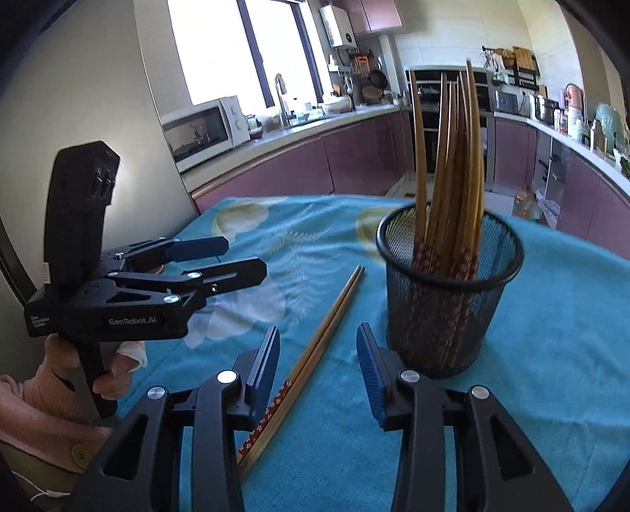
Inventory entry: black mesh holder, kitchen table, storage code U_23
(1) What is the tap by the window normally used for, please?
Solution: Supplying water at the sink
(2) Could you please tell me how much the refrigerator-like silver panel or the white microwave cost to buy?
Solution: I'm sorry, but the photo can't show what either of them cost.
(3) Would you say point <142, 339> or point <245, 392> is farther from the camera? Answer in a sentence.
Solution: Of the pair point <142, 339> and point <245, 392>, the one farther out is point <142, 339>.
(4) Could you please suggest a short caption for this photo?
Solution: Robot grippers at a kitchen table
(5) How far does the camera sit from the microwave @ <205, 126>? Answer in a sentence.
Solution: The camera's distance to the microwave @ <205, 126> comes out to 74.6 centimeters.
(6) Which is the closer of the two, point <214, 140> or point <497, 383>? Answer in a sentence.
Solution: Comparing point <214, 140> with point <497, 383>, the nearer to the camera is point <497, 383>.
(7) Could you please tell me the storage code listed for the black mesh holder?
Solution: The storage code listed for the black mesh holder is U_23.
